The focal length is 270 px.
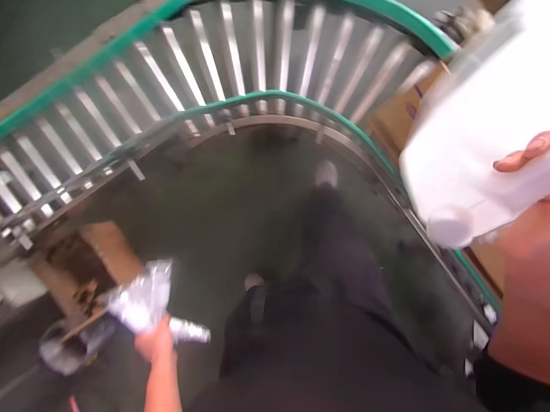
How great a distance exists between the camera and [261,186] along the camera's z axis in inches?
59.12

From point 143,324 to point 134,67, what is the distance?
0.912 m

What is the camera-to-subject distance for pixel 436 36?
915 mm

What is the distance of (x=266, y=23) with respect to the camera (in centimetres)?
108.6

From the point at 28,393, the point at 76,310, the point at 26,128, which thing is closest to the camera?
the point at 26,128

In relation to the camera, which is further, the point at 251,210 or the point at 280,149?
the point at 251,210

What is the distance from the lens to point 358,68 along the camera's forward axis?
100.7 centimetres

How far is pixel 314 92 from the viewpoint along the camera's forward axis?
1.025 m

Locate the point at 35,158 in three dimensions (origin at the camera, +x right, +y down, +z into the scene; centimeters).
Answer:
(-97.2, -19.1, 108.8)

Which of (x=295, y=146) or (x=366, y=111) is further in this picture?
(x=295, y=146)

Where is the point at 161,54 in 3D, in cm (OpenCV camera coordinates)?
(-42.8, -57.3, 101.4)

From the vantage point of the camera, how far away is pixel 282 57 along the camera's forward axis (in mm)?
1030

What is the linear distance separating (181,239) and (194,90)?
0.824 m

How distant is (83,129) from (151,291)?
842 millimetres

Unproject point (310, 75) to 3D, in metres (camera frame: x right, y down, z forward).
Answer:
(0.137, -0.502, 1.032)

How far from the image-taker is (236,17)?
3.306 ft

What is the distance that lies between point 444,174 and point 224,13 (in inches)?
40.59

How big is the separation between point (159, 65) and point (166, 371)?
1.011 metres

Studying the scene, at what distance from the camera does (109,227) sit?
48.45 inches

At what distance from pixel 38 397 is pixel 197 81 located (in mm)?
1681

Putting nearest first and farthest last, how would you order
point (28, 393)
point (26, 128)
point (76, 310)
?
point (26, 128), point (76, 310), point (28, 393)

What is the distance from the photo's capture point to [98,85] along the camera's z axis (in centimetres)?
100.6

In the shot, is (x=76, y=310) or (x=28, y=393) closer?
(x=76, y=310)
